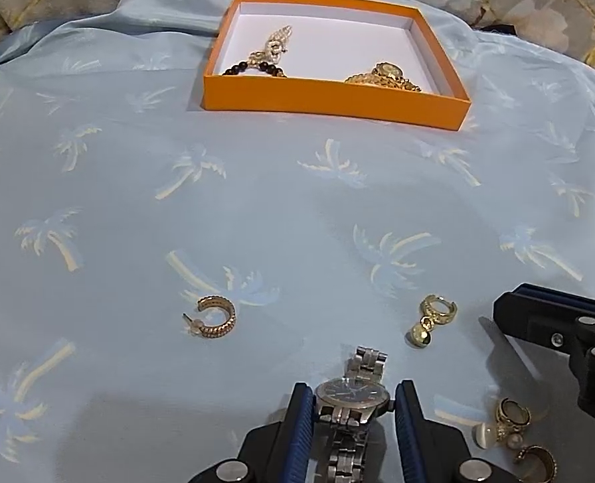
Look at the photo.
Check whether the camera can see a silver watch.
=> yes
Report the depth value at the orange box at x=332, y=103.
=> 29 centimetres
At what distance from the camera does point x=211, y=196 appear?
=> 21 centimetres
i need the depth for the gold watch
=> 34 centimetres
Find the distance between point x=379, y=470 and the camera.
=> 11 centimetres
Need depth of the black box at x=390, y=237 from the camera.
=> I don't see the black box anywhere in the frame.
